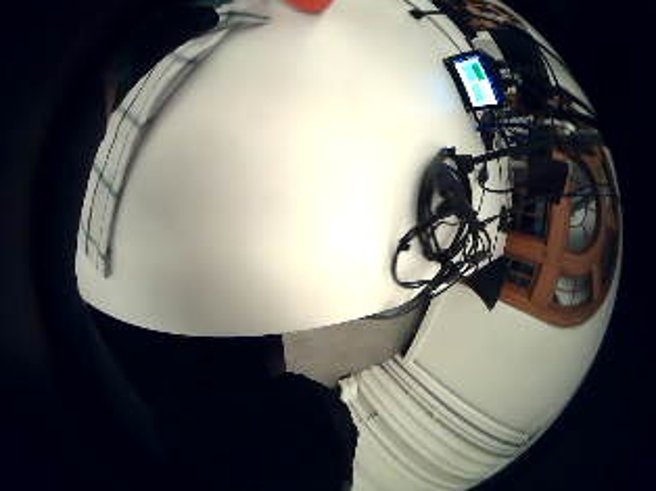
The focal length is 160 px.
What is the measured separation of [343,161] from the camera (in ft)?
0.388

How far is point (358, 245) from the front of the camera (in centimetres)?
14.3

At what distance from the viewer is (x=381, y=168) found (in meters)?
0.132

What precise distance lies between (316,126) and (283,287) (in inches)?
5.16

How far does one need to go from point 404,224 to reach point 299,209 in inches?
4.38

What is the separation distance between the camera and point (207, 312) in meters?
0.103

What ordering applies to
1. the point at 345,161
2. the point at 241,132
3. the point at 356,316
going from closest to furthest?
the point at 241,132, the point at 345,161, the point at 356,316

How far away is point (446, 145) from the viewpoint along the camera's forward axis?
159 millimetres

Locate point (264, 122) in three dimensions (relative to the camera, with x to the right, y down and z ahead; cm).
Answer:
(-4.7, -8.7, 8.8)

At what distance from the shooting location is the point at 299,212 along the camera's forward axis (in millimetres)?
116

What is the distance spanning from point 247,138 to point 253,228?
6.5 cm

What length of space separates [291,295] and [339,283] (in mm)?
45

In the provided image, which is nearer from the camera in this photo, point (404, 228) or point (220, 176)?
point (220, 176)

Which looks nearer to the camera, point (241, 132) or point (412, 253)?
point (241, 132)

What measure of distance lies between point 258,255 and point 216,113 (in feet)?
0.365

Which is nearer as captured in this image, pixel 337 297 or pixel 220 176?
pixel 220 176

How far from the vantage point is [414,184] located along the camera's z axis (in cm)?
15.1

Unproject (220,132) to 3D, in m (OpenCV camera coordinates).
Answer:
(-0.076, -0.077, 0.079)

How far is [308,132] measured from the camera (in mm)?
102

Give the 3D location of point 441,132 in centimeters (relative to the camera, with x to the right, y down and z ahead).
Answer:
(15.7, -15.5, 15.1)

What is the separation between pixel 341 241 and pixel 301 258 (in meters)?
0.037

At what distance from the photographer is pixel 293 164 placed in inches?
4.15

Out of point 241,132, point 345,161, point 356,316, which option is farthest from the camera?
point 356,316
